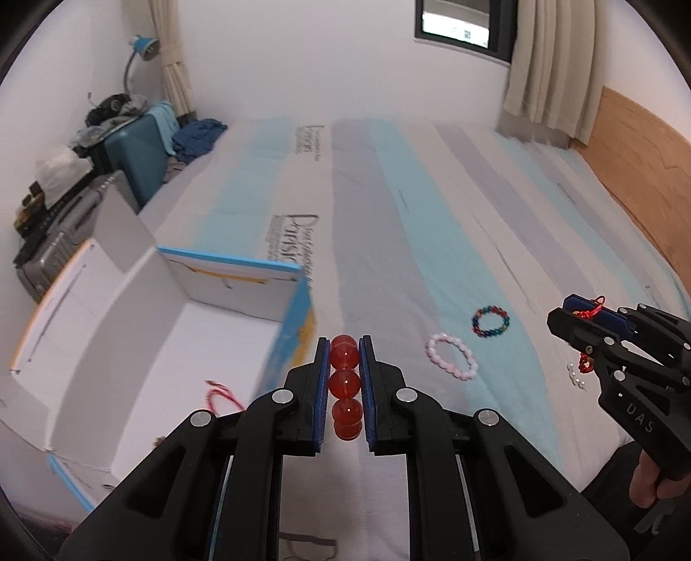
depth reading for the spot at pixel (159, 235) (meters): 0.530
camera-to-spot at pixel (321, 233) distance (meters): 0.523
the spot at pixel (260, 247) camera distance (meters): 0.494
